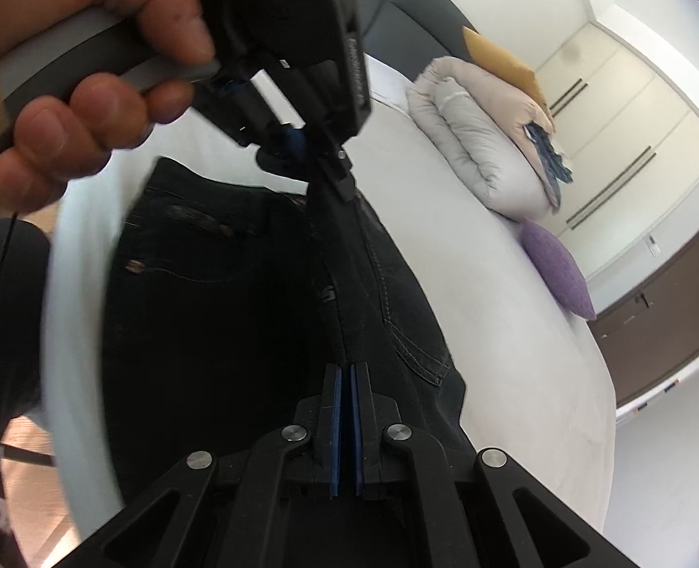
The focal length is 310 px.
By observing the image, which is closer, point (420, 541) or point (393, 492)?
point (420, 541)

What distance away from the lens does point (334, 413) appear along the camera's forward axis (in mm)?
91

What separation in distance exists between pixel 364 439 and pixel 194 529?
2.04 inches

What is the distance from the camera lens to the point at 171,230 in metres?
0.237

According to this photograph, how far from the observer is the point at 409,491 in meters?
0.061

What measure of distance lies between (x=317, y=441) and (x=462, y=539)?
0.048 metres

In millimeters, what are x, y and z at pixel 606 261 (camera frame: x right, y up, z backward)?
(2134, 219, -1926)

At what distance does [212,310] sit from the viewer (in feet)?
0.734

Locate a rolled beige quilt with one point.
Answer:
(478,137)

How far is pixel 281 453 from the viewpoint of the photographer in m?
0.070

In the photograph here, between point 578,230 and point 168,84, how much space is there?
9.457 feet

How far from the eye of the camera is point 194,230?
0.247 meters

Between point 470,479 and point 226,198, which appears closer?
point 470,479

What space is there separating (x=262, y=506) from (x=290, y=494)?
0.051ft

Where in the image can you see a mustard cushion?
[498,62]

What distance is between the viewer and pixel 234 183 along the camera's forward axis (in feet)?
1.096

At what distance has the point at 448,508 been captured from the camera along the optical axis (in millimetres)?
50

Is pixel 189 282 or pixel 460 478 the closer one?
pixel 460 478

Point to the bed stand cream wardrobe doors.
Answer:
[642,117]

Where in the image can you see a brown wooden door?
[677, 320]

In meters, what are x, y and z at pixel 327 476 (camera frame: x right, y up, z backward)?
(-0.006, -0.048, -0.066)

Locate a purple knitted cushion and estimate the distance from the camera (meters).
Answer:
[558,271], 0.921 meters
